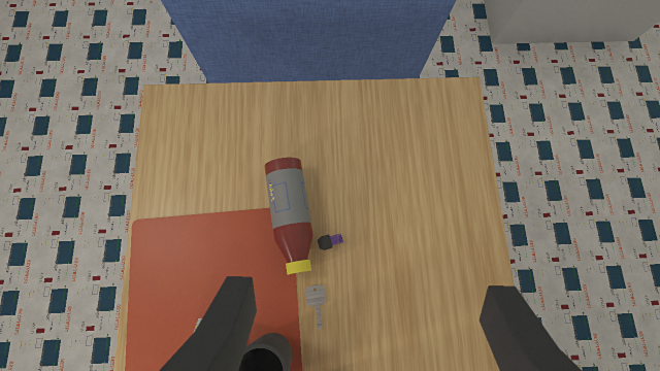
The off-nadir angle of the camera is 15 degrees.
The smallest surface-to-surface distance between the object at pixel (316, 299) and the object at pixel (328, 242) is 4.4 centimeters.
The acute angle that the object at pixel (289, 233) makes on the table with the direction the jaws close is 78 degrees.
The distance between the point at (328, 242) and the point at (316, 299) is 7.3 centimeters.
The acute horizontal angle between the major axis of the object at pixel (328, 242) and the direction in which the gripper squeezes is 18 degrees.
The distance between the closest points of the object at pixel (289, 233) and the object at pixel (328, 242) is 0.8 centimeters.
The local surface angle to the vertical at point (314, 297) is 90 degrees.
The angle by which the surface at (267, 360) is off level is 0 degrees.
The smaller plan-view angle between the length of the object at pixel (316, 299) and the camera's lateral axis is 82 degrees.
